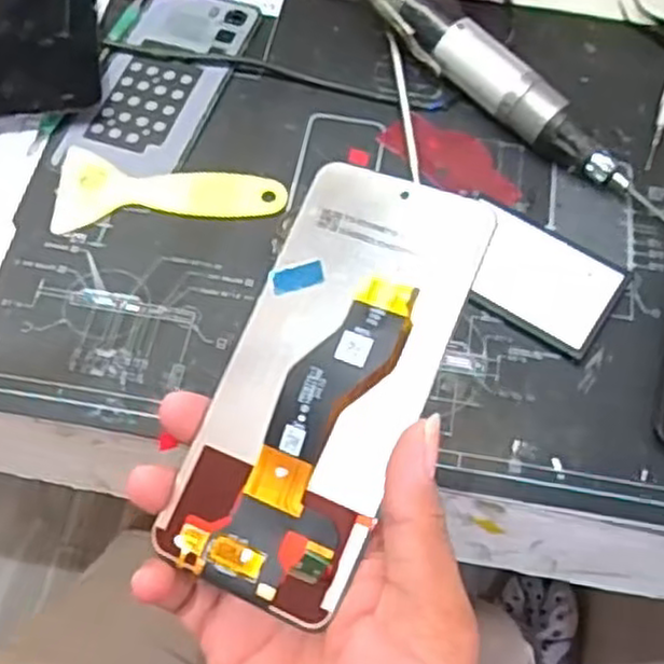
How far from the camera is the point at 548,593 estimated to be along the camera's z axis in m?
1.023

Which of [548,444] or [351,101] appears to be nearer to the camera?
[548,444]

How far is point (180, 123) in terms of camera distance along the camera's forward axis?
18.08 inches

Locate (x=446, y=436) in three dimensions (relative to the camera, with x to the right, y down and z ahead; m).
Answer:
(0.055, 0.050, 0.372)

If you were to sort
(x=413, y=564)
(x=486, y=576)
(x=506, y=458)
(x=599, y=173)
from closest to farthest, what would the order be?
(x=413, y=564) < (x=506, y=458) < (x=599, y=173) < (x=486, y=576)

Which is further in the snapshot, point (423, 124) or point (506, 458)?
point (423, 124)

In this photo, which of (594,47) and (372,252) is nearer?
(372,252)

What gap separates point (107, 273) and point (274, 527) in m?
0.202

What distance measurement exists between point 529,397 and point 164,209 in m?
0.220

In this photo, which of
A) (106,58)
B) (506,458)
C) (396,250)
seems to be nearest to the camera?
(396,250)

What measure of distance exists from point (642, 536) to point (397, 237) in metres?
0.208

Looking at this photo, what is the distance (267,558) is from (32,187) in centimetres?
27.5

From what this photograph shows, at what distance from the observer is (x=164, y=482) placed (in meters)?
0.279

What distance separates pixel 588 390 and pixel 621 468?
0.137 ft

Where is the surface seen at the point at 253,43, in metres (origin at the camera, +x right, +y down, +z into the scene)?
(-0.049, -0.179, 0.492)

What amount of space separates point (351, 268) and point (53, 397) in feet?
0.587

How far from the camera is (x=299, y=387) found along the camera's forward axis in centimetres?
27.1

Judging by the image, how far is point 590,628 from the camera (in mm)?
1033

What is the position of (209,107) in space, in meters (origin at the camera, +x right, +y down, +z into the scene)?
(-0.072, -0.132, 0.466)

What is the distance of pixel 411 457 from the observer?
250 mm

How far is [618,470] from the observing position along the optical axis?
0.365 m

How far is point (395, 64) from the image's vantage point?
0.475 metres

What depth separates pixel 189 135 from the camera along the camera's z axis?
456 mm
